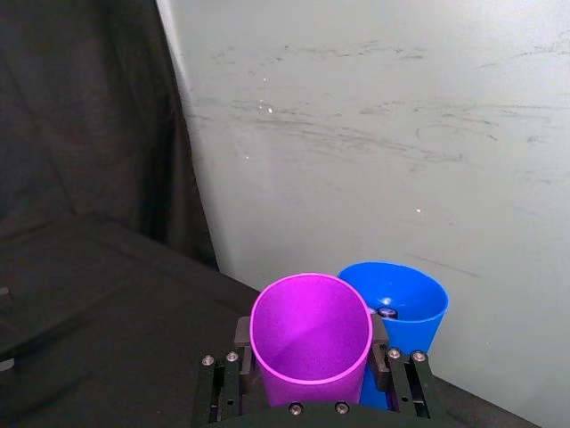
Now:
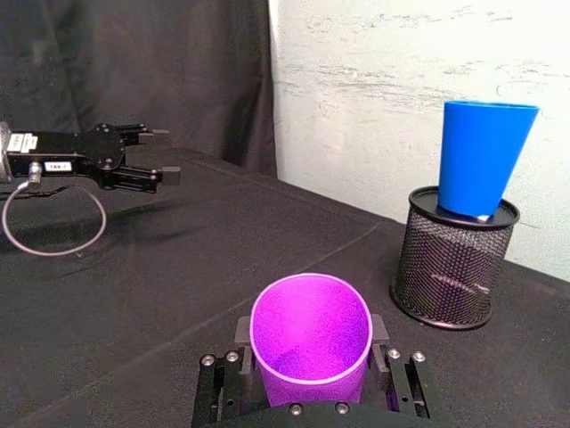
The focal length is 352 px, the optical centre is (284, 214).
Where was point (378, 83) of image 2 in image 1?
[296, 121]
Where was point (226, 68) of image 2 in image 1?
[127, 114]
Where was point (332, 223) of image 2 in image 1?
hidden
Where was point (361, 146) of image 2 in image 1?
[289, 186]
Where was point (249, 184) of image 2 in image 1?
[158, 274]
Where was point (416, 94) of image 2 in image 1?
[336, 135]
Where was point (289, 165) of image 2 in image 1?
[221, 202]
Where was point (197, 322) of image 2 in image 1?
out of view
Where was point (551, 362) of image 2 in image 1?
out of view
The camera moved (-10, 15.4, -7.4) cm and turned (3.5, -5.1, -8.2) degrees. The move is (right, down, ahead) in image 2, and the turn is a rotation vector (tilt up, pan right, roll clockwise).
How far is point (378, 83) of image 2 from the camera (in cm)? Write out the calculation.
Same point in image 1: (296, 121)
Lens distortion: small
Corrected for the turn = (296, 121) rotated by (-3.5, 5.1, 8.2) degrees = (339, 148)
Shift in y = 148 - 83 = 65 px
Pixels from centre = 148 - 214 = -66 px
Depth = (focal length * move down - pixels from centre * move ahead) / shift = (352 * 15.4 - (-66) * (-7.4)) / 65 = (5420.8 - 488.4) / 65 = 4932.4 / 65 = 75.9 cm
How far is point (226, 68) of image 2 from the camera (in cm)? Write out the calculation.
Same point in image 1: (127, 114)
Lens distortion: small
Corrected for the turn = (127, 114) rotated by (-3.5, 5.1, 8.2) degrees = (179, 122)
Shift in y = 122 - 68 = 54 px
Pixels from centre = 122 - 214 = -92 px
Depth = (focal length * move down - pixels from centre * move ahead) / shift = (352 * 15.4 - (-92) * (-7.4)) / 54 = (5420.8 - 680.8) / 54 = 4740 / 54 = 87.8 cm
